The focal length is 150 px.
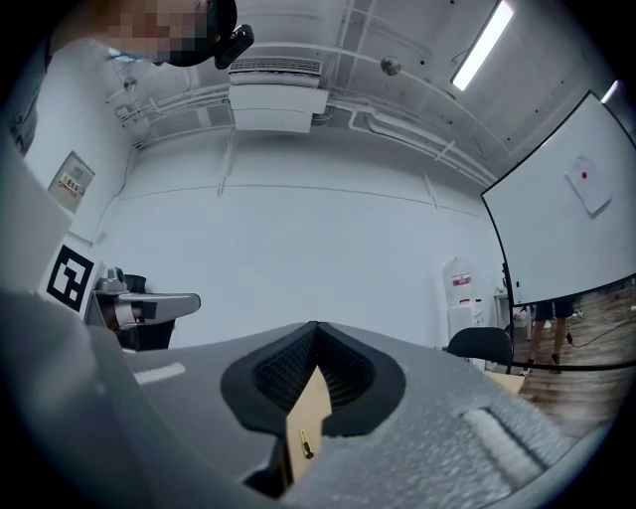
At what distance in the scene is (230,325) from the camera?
0.896m

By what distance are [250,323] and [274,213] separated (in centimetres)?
86.4

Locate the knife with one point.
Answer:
(306,443)

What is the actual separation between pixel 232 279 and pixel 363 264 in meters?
1.009

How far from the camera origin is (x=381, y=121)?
47.32 inches

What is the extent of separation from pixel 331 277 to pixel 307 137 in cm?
165.7

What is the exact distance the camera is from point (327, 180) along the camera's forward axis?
1.388 metres

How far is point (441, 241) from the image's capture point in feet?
4.620

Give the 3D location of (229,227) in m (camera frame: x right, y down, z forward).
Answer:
(-0.731, -0.191, 1.101)

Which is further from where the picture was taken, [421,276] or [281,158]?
[281,158]

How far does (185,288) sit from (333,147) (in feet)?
6.666

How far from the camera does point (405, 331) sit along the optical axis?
1063 mm

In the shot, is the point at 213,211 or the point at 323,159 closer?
the point at 213,211

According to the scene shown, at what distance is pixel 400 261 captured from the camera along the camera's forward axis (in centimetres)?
124.4

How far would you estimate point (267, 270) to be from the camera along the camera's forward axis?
1.054 m

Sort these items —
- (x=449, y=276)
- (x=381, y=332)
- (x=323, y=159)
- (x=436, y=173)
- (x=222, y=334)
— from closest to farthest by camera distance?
(x=222, y=334) < (x=381, y=332) < (x=449, y=276) < (x=323, y=159) < (x=436, y=173)

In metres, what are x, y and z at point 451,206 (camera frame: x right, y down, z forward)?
(1.829, -0.616, 1.640)

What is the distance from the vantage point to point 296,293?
1039 mm
